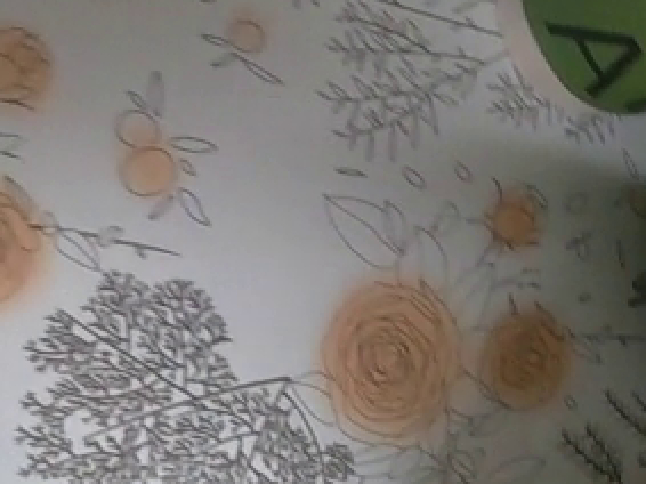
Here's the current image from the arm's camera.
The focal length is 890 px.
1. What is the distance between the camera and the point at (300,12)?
about 224 millimeters
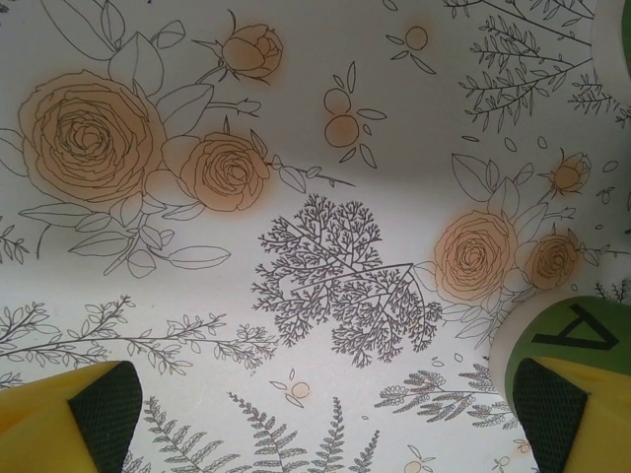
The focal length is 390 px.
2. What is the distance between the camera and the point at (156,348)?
about 137 millimeters
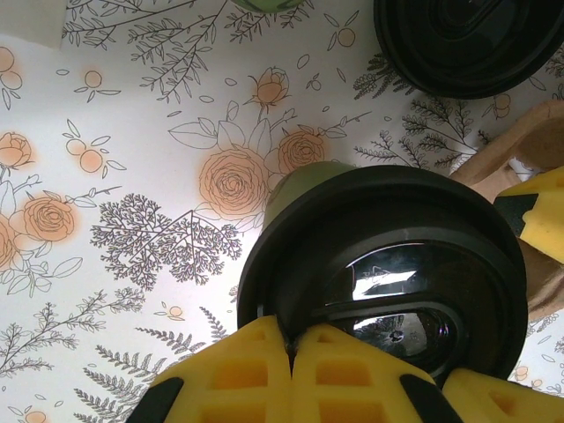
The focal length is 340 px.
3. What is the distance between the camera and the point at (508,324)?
about 98 millimeters
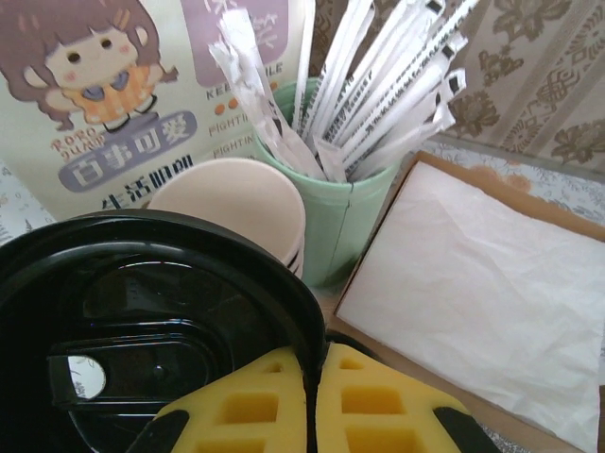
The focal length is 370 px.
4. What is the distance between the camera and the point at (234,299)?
about 101 millimeters
